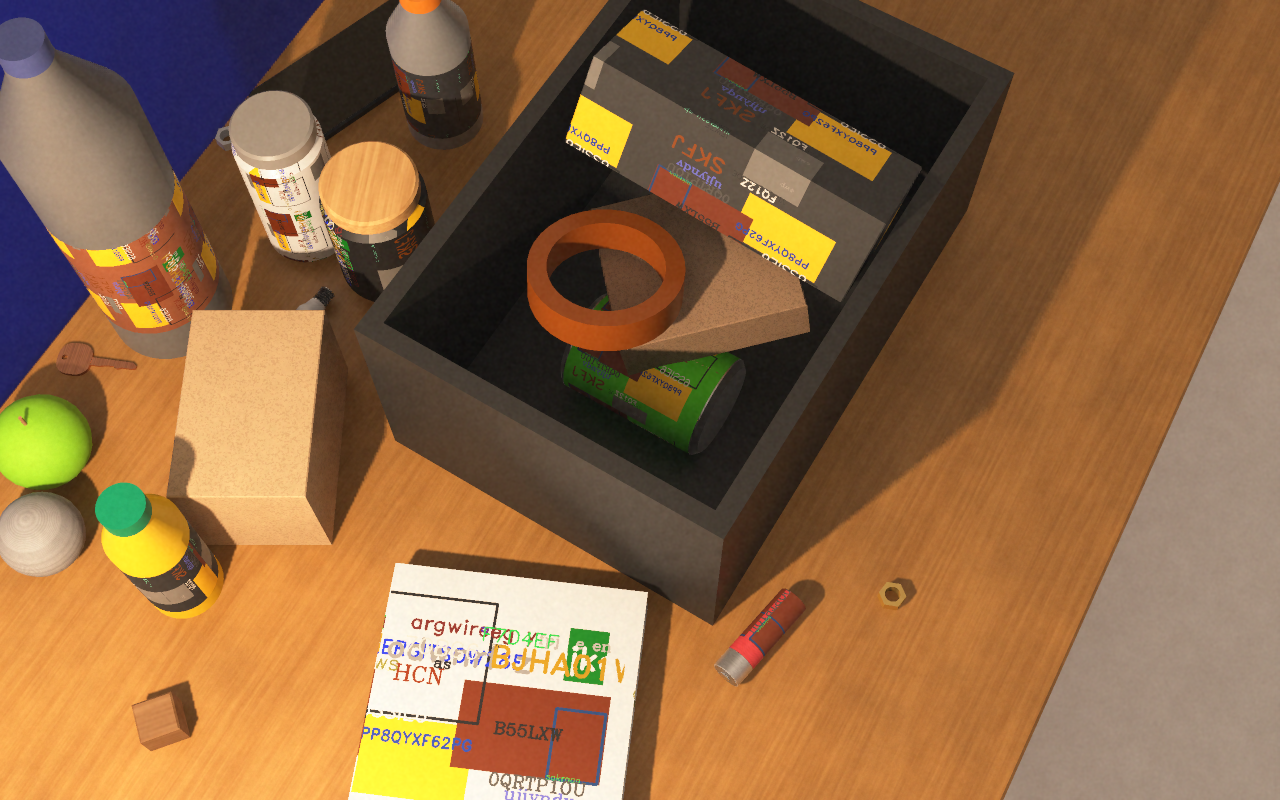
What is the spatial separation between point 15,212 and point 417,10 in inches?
19.96

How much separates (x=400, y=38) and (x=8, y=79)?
298 mm

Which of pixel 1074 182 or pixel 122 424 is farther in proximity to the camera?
pixel 1074 182

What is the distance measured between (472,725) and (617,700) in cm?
9.3

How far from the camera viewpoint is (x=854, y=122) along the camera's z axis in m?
1.144

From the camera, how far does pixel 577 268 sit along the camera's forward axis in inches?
45.56

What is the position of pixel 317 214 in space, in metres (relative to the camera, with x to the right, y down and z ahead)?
(-0.229, -0.132, 1.109)

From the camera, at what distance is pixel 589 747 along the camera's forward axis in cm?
98.5

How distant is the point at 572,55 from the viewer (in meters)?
1.034

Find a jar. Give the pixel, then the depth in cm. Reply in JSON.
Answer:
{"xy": [283, 171], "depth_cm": 105.4}

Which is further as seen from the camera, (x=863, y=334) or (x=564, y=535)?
(x=564, y=535)

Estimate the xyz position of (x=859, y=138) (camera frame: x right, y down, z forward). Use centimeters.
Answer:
(14.0, -16.7, 99.4)

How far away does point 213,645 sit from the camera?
1.041 m

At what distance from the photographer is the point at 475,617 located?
1021 mm

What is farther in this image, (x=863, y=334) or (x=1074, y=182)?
(x=1074, y=182)

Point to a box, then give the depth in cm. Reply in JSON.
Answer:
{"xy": [740, 153], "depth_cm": 96.2}

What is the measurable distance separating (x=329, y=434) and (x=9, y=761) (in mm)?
293

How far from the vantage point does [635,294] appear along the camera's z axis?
1023 millimetres

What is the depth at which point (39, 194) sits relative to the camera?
93.6cm
